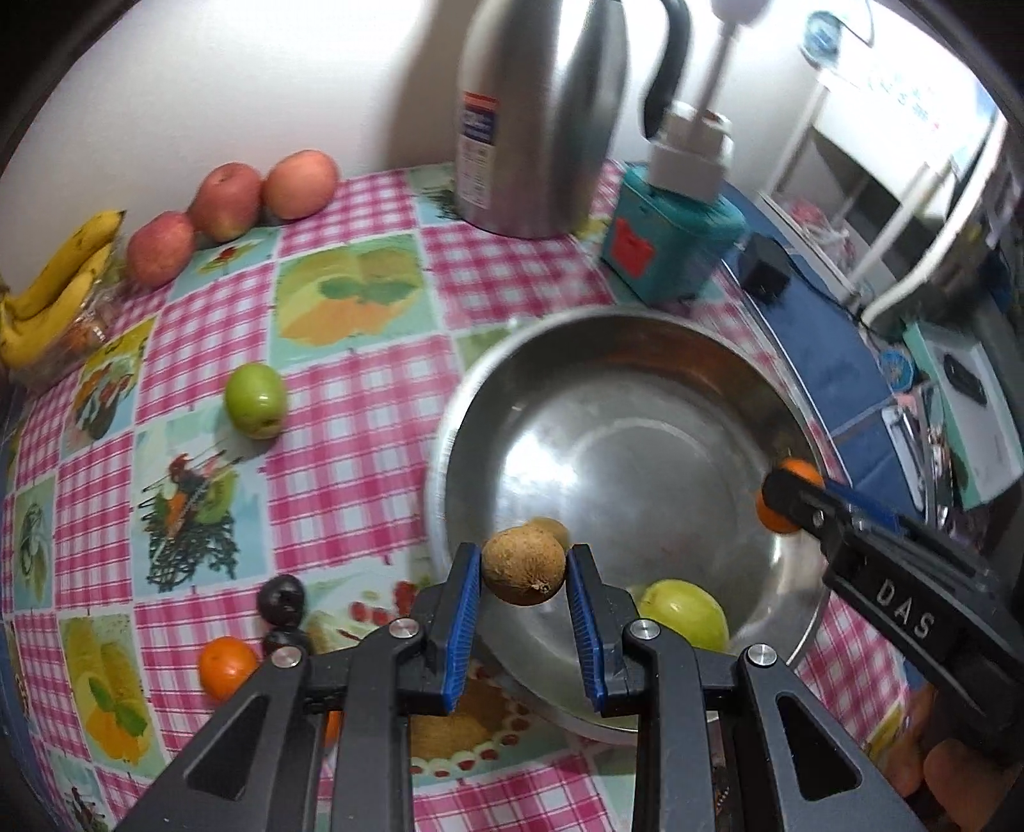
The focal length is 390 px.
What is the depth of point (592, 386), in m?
0.23
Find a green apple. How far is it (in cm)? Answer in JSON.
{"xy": [255, 400], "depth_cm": 16.9}
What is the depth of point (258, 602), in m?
0.14
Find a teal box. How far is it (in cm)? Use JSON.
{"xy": [672, 244], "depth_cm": 21.4}
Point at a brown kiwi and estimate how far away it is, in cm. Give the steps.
Pixel: (523, 571)
Edge pixels: (526, 522), (526, 606)
Size in pixels = 606 - 522 = 84 px
Real size ~ 2.6 cm
Depth = focal length * real size / size in pixels = 390 * 2.6 / 84 = 12.1 cm
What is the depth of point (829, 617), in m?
0.19
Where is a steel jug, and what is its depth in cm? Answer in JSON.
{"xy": [538, 116], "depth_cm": 19.1}
